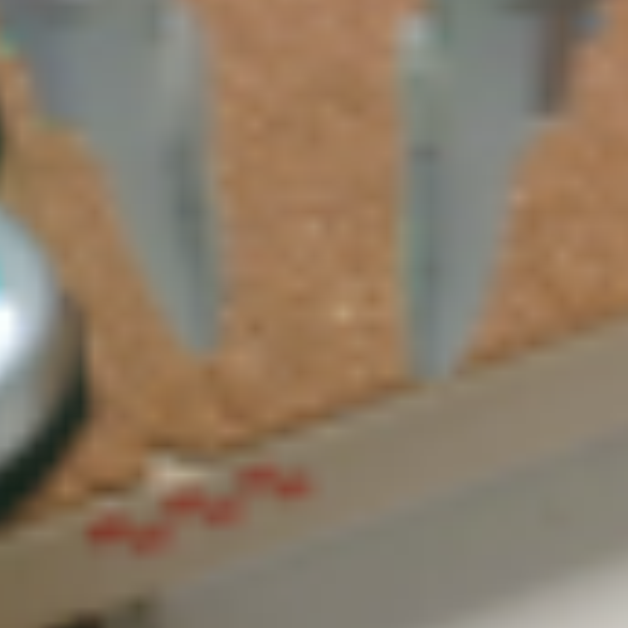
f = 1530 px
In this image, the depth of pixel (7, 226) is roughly 12 inches.
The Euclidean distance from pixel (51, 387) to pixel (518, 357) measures 4 inches.
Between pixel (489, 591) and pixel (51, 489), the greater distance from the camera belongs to pixel (489, 591).
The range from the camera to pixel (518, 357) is 13 inches.
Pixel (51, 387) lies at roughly 12 inches from the camera.
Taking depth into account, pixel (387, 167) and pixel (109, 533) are 4 inches apart.
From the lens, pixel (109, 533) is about 12 inches away.
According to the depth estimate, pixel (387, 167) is 14 inches from the camera.
